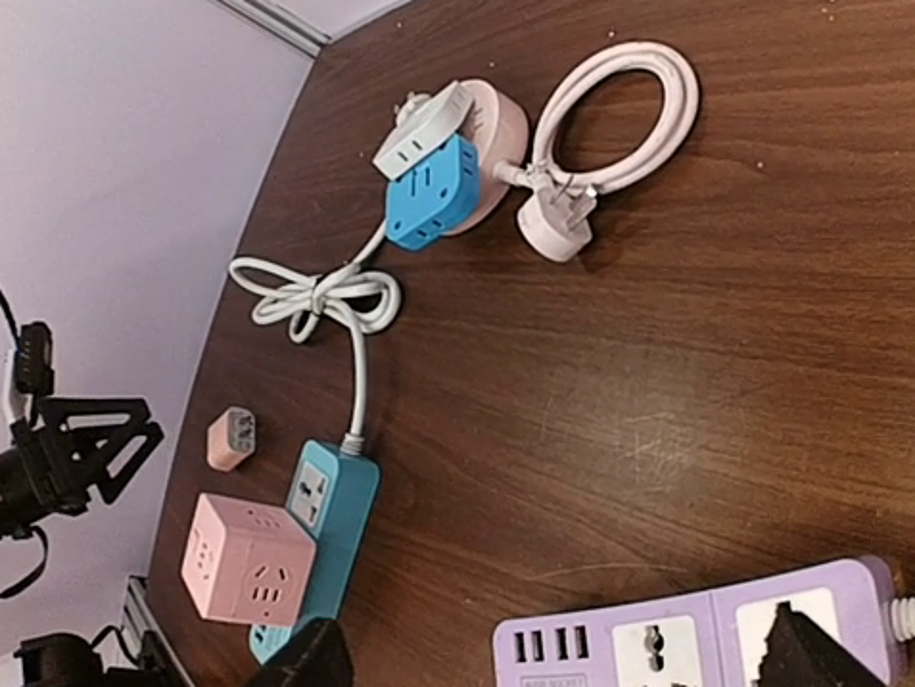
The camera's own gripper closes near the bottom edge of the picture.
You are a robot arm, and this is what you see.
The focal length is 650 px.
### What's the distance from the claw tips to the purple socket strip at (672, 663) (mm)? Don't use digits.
One hundred thirty-four millimetres

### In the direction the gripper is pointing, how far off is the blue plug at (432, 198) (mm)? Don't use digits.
Two hundred ninety-one millimetres

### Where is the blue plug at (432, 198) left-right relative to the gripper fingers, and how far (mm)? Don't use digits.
Sixty-seven millimetres to the left

